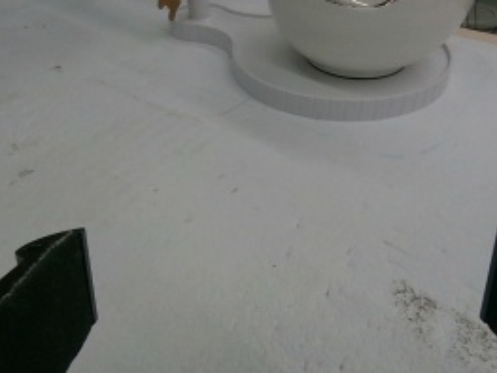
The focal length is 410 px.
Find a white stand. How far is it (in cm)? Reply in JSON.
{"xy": [274, 74], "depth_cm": 29.2}
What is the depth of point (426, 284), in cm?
17.9
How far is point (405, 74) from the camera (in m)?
0.286
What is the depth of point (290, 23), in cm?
26.5
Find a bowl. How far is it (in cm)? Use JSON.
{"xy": [361, 38], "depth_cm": 24.5}
